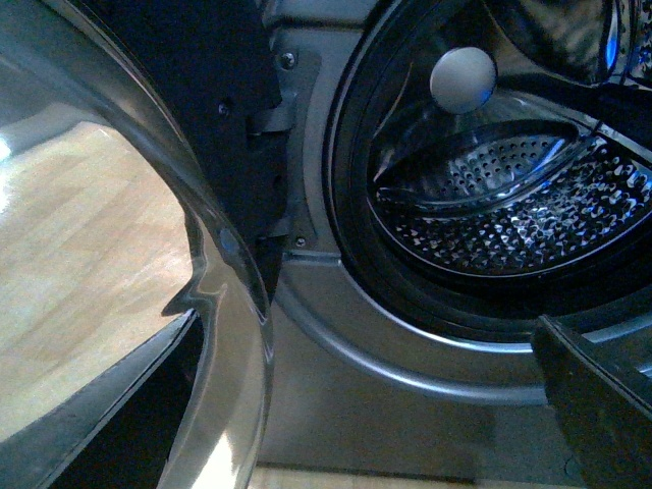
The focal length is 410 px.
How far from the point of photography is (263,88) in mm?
238

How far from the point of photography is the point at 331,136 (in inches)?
11.86

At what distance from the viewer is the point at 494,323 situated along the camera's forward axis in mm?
422

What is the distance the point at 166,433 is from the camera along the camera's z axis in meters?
0.08

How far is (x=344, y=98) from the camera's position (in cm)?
28.6

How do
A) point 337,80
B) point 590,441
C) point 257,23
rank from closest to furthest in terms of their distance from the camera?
point 590,441 < point 257,23 < point 337,80

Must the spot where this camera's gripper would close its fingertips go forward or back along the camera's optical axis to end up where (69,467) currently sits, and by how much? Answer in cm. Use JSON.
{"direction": "back", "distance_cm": 4.6}

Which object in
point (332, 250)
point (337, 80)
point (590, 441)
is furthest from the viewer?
point (332, 250)

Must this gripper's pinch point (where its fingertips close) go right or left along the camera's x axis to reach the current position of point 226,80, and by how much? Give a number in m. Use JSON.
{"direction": "left", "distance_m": 0.060}

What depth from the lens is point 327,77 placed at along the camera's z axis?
279 mm

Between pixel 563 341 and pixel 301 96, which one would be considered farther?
pixel 301 96

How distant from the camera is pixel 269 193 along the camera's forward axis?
0.27 metres

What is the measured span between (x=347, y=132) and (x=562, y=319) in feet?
1.00

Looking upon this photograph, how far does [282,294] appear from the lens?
0.38m

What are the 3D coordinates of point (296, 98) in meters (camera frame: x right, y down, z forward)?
(-0.020, -0.107, 0.284)

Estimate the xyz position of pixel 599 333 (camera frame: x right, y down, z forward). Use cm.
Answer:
(27.9, 8.5, 41.0)

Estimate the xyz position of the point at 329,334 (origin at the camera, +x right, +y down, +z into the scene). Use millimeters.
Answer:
(4, 84, 407)

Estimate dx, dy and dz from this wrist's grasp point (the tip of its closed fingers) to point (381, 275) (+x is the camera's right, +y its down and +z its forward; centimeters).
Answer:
(4.2, 0.5, 28.2)

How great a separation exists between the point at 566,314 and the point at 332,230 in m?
0.27

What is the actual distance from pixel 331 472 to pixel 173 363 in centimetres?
57.0

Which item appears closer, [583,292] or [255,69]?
[255,69]

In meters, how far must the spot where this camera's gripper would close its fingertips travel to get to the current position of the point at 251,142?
0.18

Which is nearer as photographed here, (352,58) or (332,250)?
(352,58)

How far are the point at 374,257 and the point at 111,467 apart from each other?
316 mm

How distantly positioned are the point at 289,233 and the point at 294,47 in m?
0.15

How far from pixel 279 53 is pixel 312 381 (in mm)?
327

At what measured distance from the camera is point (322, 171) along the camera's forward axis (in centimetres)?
32.0
